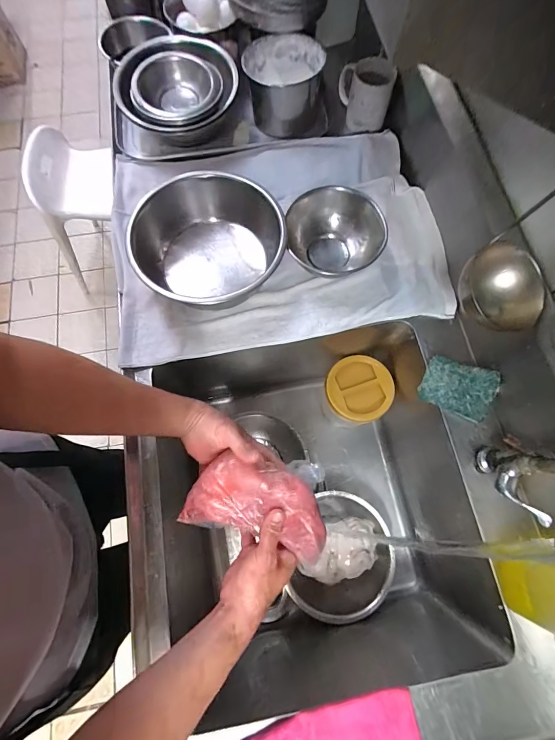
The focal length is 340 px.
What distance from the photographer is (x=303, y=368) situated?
2.800 feet

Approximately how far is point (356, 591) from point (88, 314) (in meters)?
1.51

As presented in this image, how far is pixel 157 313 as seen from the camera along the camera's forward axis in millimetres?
598

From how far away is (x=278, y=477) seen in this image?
463mm

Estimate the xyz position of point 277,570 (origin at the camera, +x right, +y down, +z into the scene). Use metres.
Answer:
(0.000, 0.254, 0.434)

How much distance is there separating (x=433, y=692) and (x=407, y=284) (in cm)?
59.7

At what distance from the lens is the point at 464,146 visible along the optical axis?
0.56 m

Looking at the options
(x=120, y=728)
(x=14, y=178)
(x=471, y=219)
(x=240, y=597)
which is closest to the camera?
(x=120, y=728)

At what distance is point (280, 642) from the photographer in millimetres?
657

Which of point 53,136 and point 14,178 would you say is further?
point 14,178

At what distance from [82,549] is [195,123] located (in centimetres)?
71.6

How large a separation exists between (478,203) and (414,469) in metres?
0.57

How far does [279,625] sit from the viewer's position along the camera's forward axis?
702mm

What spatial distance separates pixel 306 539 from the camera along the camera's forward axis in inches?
17.25

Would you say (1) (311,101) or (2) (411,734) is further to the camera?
(1) (311,101)

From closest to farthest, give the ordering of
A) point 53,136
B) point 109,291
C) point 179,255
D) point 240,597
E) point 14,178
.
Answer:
1. point 240,597
2. point 179,255
3. point 53,136
4. point 109,291
5. point 14,178

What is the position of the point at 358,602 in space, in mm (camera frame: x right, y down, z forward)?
(162, 463, 682)

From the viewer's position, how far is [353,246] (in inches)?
24.20

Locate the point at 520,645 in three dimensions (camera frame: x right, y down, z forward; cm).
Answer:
(32.1, 36.3, 45.1)

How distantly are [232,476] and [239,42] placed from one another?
34.02 inches

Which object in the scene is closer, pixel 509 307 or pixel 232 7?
pixel 509 307

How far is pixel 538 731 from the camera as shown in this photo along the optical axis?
0.43 meters

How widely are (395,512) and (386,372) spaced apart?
1.117ft
